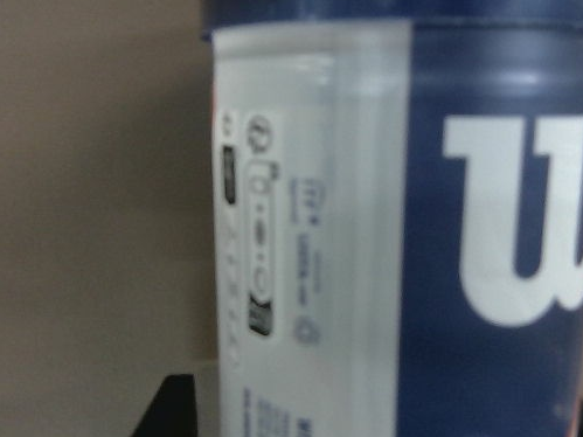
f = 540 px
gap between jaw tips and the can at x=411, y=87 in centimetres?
The can at x=411, y=87 is 10.8 centimetres away.
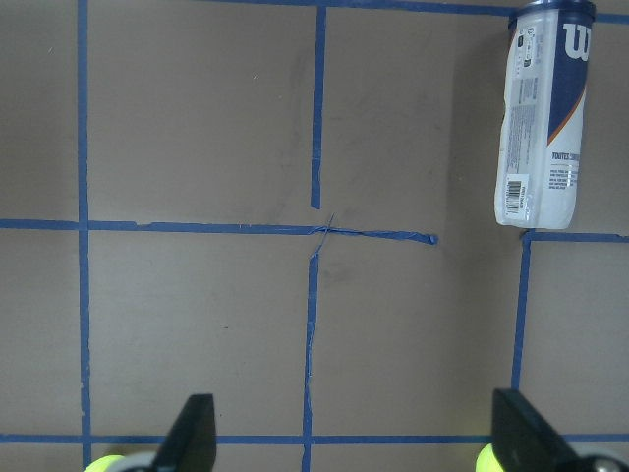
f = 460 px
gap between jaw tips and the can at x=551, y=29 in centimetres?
The can at x=551, y=29 is 41.0 centimetres away.
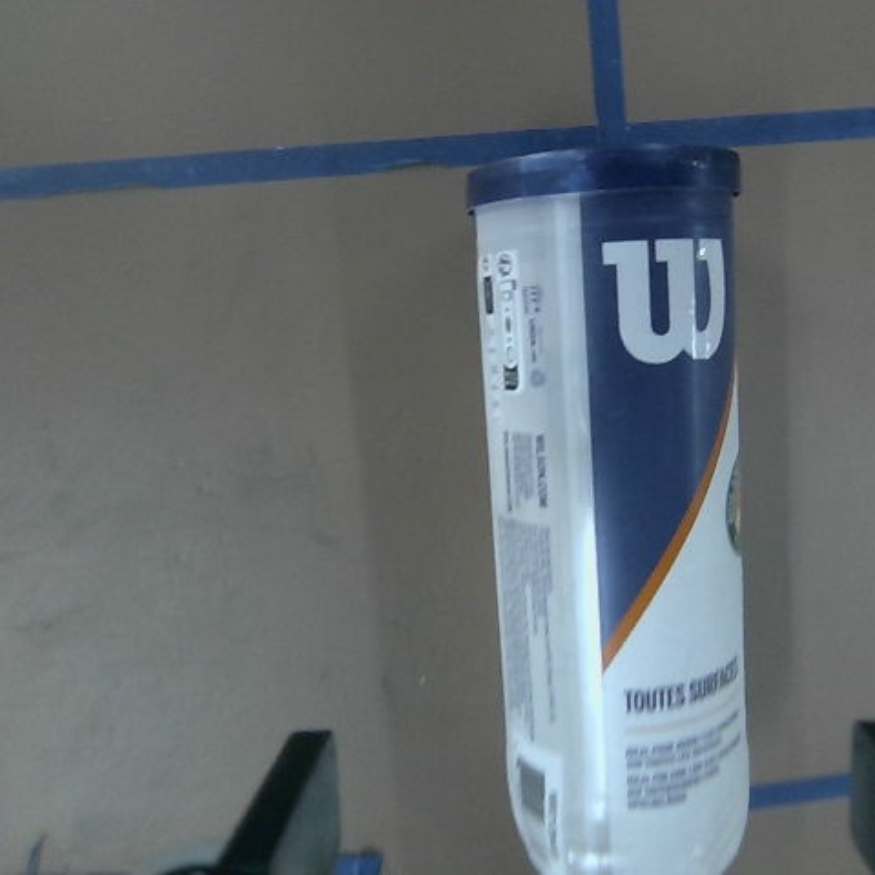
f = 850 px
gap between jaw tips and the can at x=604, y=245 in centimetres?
The can at x=604, y=245 is 11.5 centimetres away.
